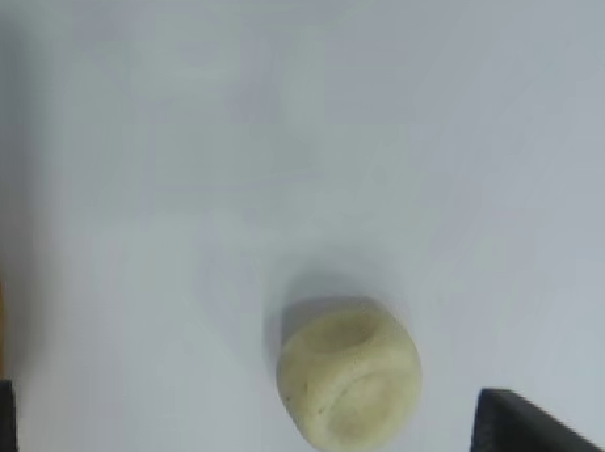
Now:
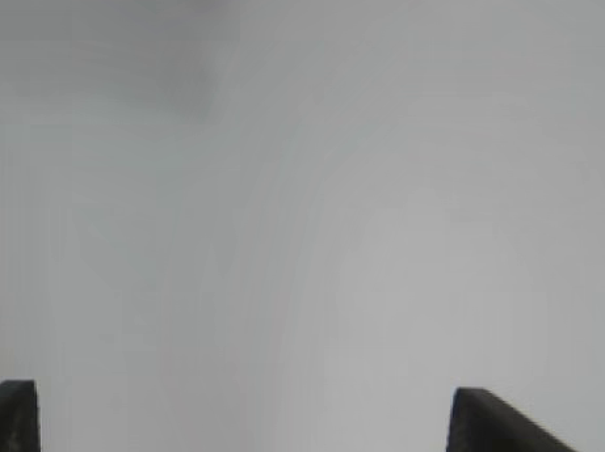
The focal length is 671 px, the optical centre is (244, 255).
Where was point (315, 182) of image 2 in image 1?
[455, 150]
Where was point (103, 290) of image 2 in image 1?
[264, 254]
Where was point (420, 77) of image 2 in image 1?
[550, 51]
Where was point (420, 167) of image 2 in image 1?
[556, 130]
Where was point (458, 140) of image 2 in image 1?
[592, 104]
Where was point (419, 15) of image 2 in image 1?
out of view
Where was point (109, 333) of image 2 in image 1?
[268, 294]
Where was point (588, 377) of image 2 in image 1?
out of view
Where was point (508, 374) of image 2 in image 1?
out of view
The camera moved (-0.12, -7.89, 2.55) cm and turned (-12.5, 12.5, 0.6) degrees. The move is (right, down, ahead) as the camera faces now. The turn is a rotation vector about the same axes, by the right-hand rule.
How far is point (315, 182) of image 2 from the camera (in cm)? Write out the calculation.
Same point in image 1: (455, 150)
Lens distortion: small
With the camera's turn undone = (455, 150) rotated by (12.5, -12.5, -0.6) degrees = (307, -2)
Disparity in y = -2 - 182 = -184 px
Pixels from centre = -2 - 255 = -257 px
Depth = (focal length * move down - pixels from centre * move ahead) / disparity = (671 * (-7.89) - (-257) * 2.55) / (-184) = (-5294.19 - (-655.35)) / (-184) = -4638.84 / (-184) = 25.2 cm
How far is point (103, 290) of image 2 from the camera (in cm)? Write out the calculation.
Same point in image 1: (264, 254)
Lens distortion: small
With the camera's turn undone = (264, 254) rotated by (12.5, -12.5, -0.6) degrees = (113, 104)
Disparity in y = 104 - 290 = -186 px
Pixels from centre = 104 - 255 = -151 px
Depth = (focal length * move down - pixels from centre * move ahead) / disparity = (671 * (-7.89) - (-151) * 2.55) / (-186) = (-5294.19 - (-385.05)) / (-186) = -4909.14 / (-186) = 26.4 cm
